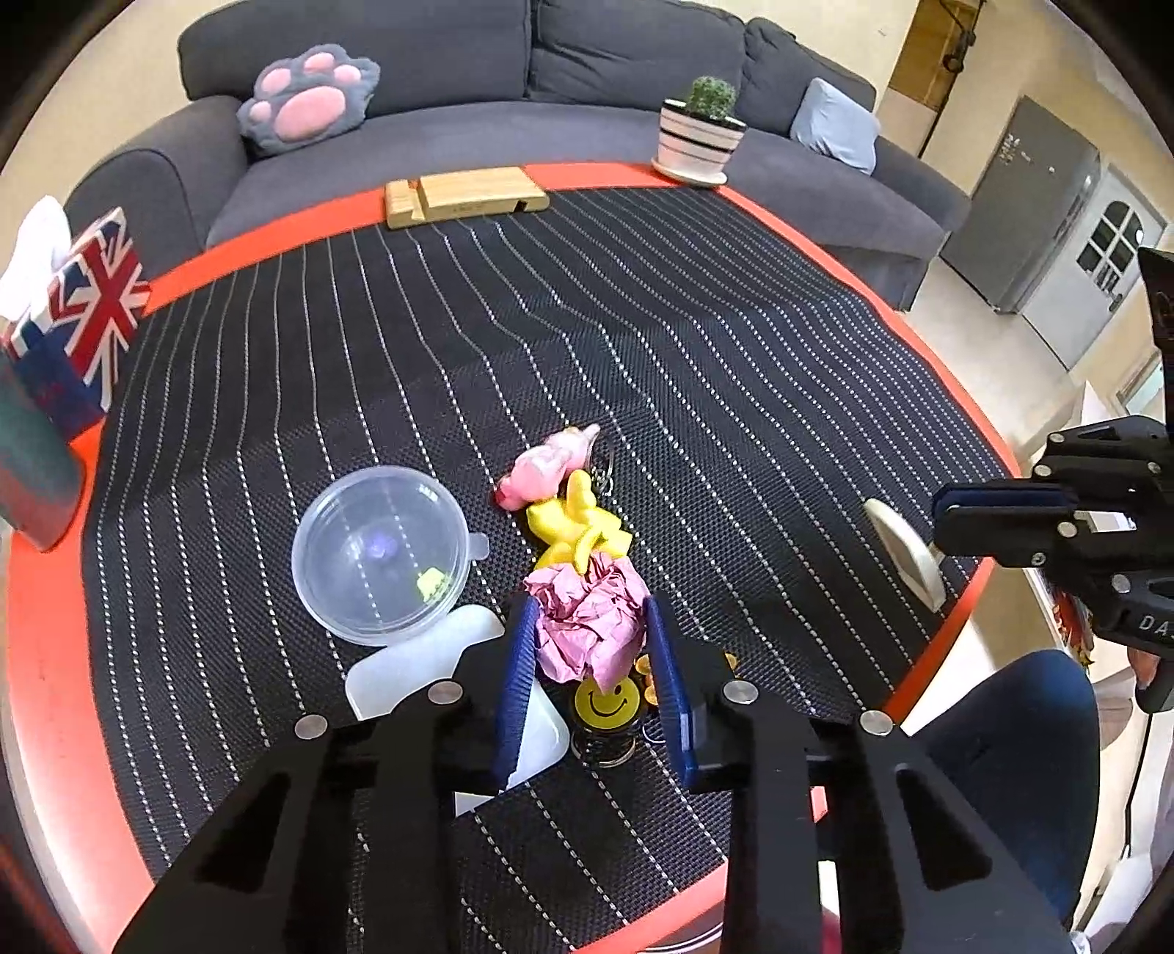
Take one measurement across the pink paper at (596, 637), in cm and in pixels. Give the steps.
Physical size ~ 3.3 cm
Endpoints: (584, 576), (607, 692)
Size in pixels = sqrt((607 - 584)**2 + (692 - 576)**2) = 118 px
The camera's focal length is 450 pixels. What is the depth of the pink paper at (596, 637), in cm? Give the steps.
Depth = focal length * physical size / size in pixels = 450 * 3.3 / 118 = 12.6 cm
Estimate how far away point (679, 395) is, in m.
0.218
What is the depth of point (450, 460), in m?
0.176
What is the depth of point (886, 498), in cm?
20.9
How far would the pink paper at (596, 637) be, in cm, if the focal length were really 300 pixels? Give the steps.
Depth = focal length * physical size / size in pixels = 300 * 3.3 / 118 = 8.4 cm
